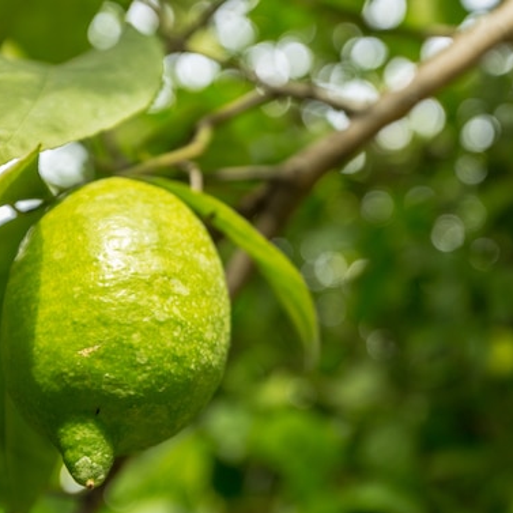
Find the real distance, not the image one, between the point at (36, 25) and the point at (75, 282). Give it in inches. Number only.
8
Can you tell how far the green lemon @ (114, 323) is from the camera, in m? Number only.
0.34
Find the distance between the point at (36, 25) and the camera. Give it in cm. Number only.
51
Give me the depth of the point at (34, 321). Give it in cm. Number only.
34
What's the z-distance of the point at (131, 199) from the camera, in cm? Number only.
36
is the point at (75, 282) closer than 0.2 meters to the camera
nope
